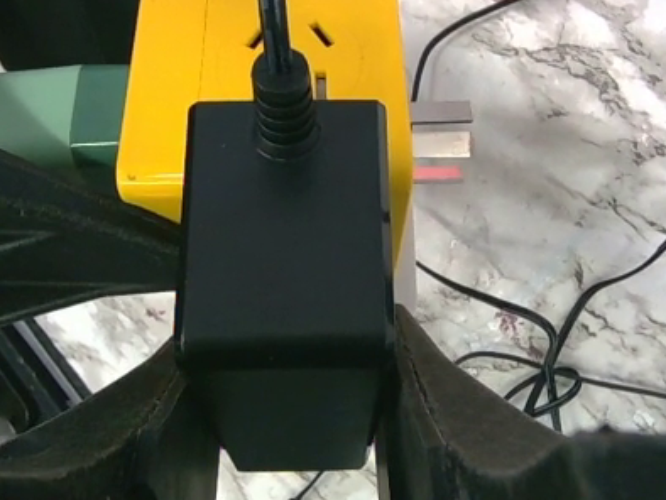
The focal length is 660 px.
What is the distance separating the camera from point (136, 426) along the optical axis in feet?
0.267

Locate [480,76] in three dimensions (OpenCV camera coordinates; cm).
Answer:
(6.1, -7.2, 27.1)

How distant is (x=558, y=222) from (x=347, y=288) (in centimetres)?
19.1

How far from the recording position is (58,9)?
16.7 cm

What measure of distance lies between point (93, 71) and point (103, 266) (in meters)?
0.045

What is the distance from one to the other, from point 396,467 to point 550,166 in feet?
0.601

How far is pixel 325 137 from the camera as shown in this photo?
0.334 feet

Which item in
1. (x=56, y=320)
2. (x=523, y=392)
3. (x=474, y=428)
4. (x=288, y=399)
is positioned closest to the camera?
(x=474, y=428)

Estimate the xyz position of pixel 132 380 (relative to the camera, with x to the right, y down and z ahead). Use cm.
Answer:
(-3.0, 1.9, 9.9)

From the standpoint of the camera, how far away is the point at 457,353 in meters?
0.286

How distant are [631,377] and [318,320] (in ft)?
0.662

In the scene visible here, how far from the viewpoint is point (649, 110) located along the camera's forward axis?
24.1cm

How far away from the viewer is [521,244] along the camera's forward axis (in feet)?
0.880

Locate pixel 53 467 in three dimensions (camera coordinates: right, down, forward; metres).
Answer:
(-0.026, 0.021, 0.063)

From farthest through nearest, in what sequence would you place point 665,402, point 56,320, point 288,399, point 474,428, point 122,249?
point 56,320, point 665,402, point 122,249, point 288,399, point 474,428

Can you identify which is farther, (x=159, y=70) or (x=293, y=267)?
(x=159, y=70)

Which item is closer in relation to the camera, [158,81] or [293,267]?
[293,267]

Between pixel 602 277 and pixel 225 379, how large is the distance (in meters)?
0.199

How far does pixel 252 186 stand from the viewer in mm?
98

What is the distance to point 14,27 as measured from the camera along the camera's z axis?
0.571 ft

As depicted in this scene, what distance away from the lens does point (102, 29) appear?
0.172 meters

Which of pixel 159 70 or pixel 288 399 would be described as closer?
pixel 288 399

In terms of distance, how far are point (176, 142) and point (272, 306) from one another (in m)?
0.053
